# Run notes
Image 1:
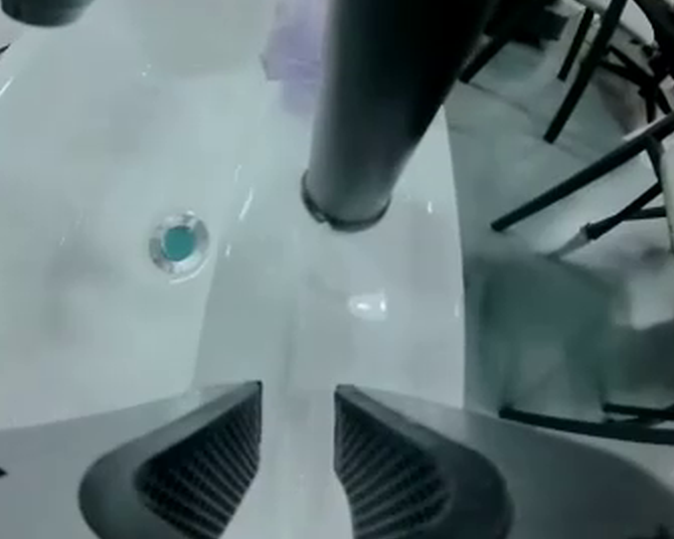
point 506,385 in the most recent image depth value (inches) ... 26.1
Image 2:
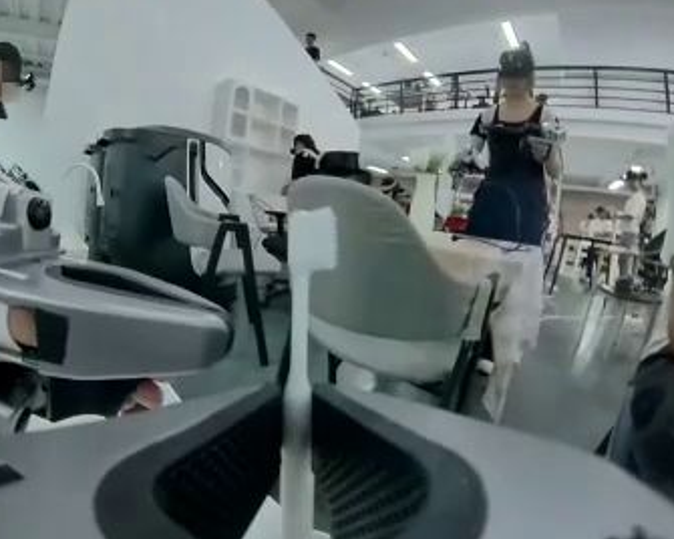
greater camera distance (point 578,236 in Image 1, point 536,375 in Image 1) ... point 578,236 in Image 1
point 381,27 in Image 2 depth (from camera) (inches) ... 216.1
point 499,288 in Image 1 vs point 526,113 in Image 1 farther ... point 526,113 in Image 1
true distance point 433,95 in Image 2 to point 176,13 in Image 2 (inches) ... 202.1
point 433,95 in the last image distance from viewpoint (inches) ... 217.3
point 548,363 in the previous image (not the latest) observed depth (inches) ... 27.1
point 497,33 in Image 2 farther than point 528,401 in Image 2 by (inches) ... 142.0
